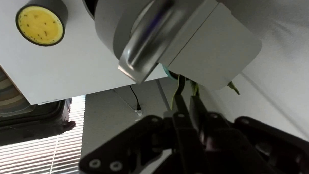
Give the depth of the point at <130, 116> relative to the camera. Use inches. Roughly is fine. I'd say 43 inches.
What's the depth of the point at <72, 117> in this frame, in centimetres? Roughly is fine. 114 centimetres, roughly.
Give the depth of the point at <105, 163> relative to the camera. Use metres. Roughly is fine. Estimated at 0.08 metres.
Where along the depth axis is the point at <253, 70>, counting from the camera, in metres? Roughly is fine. Looks like 0.68 metres.
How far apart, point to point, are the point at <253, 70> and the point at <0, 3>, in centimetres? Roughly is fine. Roughly 77 centimetres.
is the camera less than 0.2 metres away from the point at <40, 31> No
